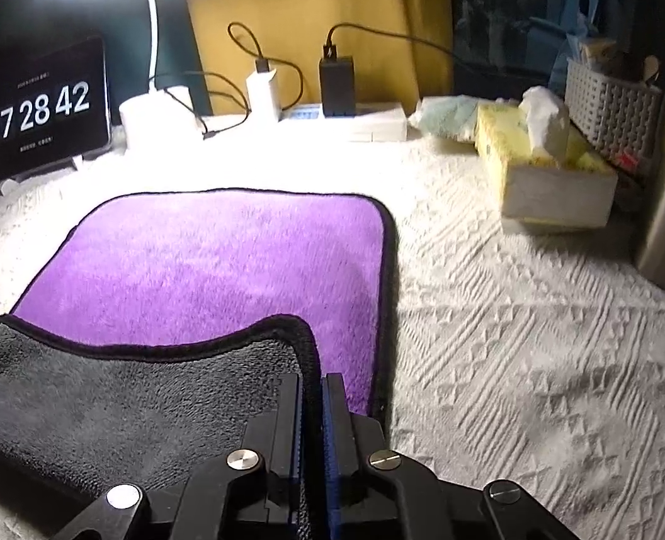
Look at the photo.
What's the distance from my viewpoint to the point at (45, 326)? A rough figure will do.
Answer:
approximately 23 cm
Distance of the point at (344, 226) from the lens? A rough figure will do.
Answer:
approximately 30 cm
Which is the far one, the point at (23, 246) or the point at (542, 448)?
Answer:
the point at (23, 246)
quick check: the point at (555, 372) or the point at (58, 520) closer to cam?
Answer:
the point at (58, 520)
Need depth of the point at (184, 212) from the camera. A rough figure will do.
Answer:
approximately 33 cm
